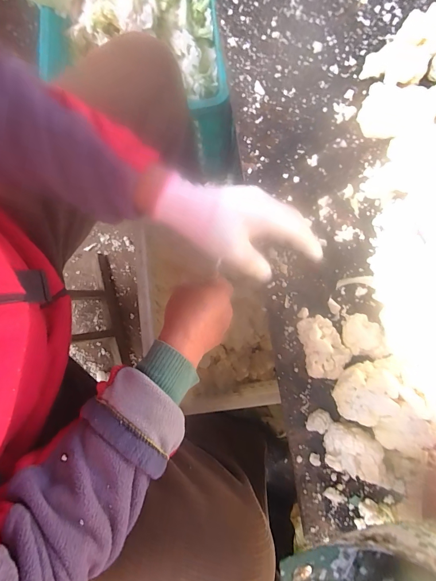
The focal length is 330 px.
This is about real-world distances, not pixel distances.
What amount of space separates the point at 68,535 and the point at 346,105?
1.985 feet

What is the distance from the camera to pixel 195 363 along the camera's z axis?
1.090ft

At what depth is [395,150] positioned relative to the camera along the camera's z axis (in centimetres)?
44.1

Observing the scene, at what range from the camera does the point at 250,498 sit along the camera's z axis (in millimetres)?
341

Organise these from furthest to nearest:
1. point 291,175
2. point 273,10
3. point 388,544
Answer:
point 273,10 → point 291,175 → point 388,544

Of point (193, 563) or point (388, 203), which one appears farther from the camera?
point (388, 203)

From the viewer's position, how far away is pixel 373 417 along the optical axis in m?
0.366

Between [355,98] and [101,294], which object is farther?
[101,294]

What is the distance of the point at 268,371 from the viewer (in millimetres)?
699

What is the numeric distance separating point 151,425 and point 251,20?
24.32 inches

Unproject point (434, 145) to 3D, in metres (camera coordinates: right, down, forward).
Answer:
(0.278, -0.186, 0.426)

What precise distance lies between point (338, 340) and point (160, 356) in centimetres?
22.0

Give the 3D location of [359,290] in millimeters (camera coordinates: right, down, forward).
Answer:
(186, 0, 437)

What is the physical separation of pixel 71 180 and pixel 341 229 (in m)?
0.341

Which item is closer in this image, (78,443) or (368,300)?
(78,443)

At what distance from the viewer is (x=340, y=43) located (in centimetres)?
52.0

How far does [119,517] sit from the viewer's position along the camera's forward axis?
0.884 feet

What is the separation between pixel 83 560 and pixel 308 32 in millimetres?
718

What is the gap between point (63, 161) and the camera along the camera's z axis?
0.310 metres

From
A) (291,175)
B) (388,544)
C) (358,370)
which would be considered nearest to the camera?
(388,544)

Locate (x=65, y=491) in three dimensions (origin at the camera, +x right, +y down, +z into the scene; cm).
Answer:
(-11.9, 15.7, 25.8)

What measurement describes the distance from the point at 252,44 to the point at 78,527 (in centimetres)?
65.5

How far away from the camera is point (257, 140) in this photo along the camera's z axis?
493 millimetres
